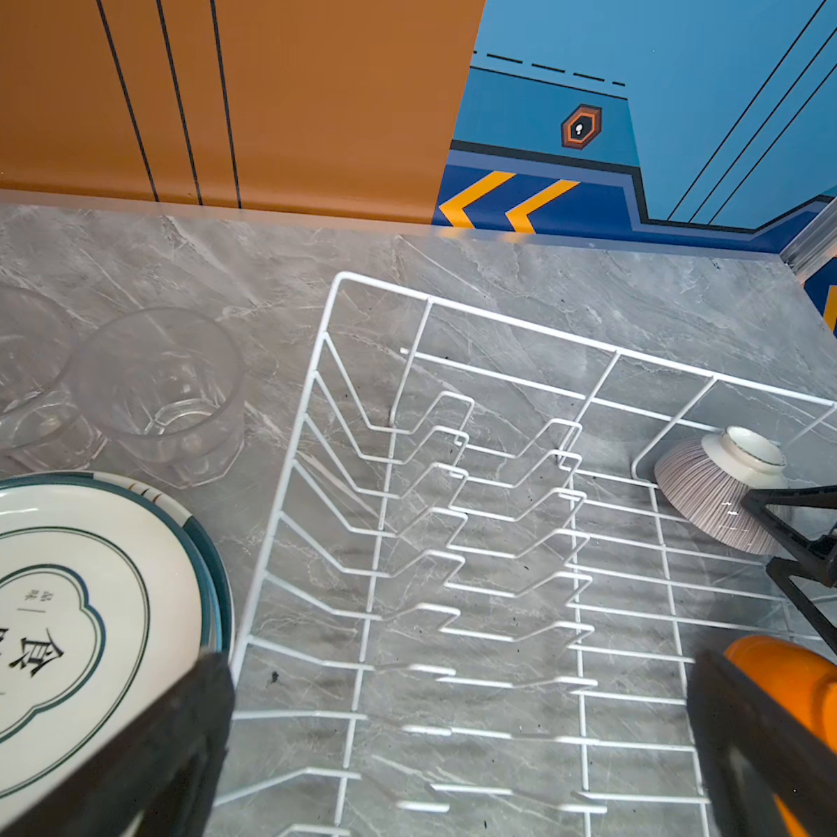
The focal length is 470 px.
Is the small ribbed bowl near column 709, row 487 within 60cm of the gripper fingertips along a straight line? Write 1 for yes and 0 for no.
1
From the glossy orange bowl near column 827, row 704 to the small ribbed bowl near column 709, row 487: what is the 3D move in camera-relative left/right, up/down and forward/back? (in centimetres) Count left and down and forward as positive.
[+3.5, -11.4, +7.2]
